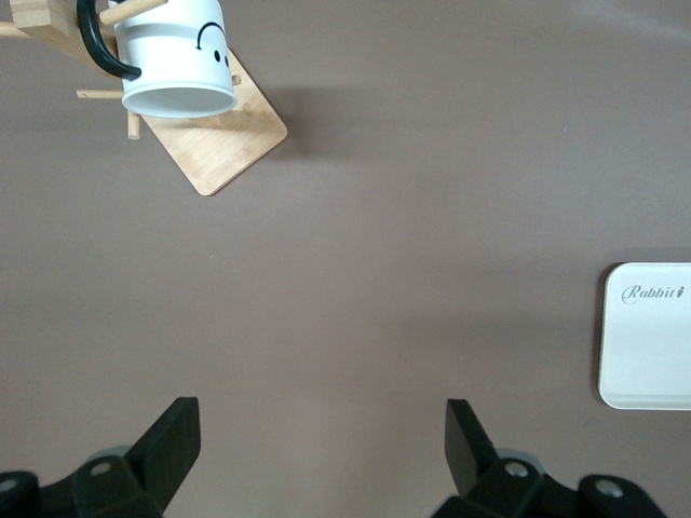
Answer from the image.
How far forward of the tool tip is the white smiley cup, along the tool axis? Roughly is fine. 176 mm
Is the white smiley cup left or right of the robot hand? Left
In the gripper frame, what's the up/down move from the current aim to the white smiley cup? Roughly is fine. 198 mm up
